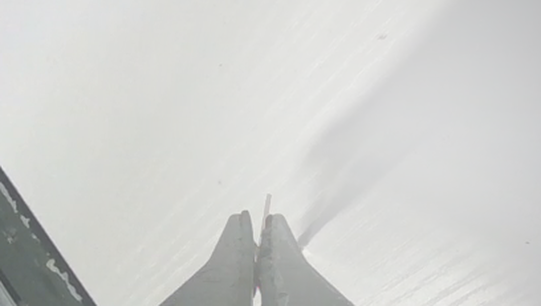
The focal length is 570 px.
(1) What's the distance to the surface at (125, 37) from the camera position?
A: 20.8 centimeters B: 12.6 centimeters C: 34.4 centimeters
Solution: A
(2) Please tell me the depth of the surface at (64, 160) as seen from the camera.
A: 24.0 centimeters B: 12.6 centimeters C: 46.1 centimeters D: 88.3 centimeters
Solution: A
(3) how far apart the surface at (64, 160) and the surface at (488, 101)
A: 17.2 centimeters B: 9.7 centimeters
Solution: A
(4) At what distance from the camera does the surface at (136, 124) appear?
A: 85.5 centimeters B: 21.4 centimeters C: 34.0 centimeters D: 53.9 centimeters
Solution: B
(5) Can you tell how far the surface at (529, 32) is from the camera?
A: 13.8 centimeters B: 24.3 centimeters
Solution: A
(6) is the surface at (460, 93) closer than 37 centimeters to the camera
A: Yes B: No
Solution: A
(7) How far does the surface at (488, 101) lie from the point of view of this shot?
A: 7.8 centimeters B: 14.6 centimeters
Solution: B
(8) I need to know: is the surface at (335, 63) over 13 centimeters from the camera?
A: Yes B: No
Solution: A
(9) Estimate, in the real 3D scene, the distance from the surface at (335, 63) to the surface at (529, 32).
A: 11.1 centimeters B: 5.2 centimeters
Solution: B
